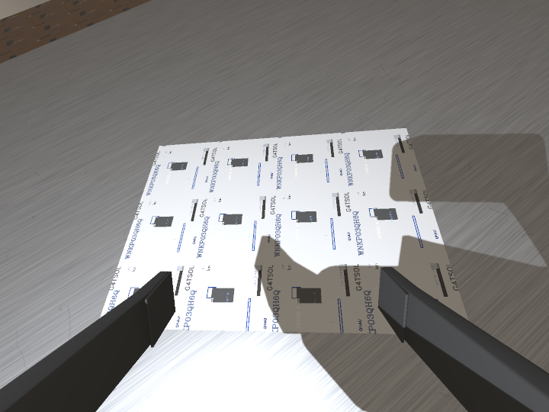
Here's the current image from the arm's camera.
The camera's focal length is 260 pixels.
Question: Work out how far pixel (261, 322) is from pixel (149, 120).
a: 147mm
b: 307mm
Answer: b

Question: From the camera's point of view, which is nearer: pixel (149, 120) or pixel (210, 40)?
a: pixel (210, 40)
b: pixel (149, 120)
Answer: b

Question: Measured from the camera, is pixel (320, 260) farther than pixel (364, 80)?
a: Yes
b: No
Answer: b

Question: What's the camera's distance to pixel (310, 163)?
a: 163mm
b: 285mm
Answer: b

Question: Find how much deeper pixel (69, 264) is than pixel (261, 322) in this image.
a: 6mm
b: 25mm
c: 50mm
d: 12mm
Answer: c

